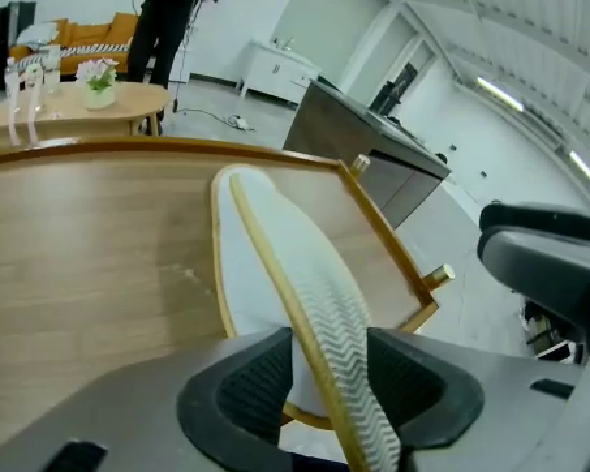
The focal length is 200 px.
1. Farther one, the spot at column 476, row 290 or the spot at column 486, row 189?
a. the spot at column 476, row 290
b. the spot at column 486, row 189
b
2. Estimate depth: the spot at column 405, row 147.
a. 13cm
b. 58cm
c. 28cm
b
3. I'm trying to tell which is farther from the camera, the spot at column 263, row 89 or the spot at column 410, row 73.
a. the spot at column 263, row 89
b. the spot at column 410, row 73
b
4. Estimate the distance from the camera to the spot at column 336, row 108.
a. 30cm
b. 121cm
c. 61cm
c
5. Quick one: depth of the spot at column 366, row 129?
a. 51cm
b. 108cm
a
